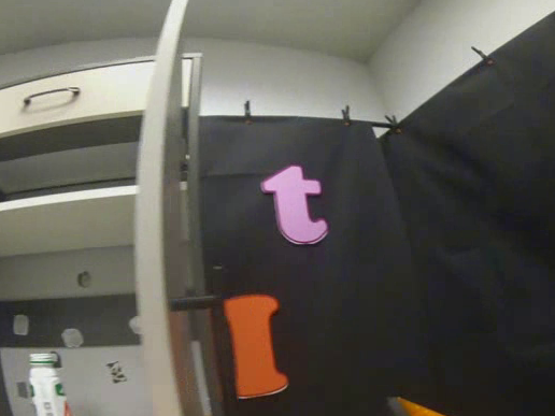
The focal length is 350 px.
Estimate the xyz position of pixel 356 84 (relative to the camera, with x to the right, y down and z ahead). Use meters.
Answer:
(0.493, -0.927, 2.069)

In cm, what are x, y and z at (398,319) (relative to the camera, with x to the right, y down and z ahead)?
(38.0, 38.7, 97.1)

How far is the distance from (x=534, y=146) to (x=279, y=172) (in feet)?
2.560

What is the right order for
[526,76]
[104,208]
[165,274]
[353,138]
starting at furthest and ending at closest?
[353,138], [526,76], [104,208], [165,274]

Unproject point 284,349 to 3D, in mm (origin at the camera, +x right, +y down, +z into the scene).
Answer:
(17, 435, 859)

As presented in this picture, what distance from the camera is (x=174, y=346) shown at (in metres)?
0.177

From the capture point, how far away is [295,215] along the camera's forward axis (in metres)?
1.035

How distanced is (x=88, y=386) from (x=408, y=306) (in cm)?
96.3

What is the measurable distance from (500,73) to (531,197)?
1.535 feet

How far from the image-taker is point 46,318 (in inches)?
25.67

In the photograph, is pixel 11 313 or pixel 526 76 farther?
pixel 526 76

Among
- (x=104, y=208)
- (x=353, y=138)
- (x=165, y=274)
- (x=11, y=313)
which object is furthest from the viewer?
(x=353, y=138)

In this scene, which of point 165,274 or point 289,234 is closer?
point 165,274

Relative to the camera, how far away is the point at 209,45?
1.902 metres

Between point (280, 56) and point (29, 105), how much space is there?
1.795 m

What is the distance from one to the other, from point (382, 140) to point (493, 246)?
0.714m

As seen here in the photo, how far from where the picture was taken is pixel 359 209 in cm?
112.5

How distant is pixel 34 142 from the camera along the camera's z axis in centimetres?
51.8

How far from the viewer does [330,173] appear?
1149 millimetres

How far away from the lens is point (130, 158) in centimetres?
66.1

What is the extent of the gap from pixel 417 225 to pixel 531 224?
1.406 ft

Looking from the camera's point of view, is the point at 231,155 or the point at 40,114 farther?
the point at 231,155

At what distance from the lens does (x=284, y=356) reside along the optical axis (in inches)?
33.51
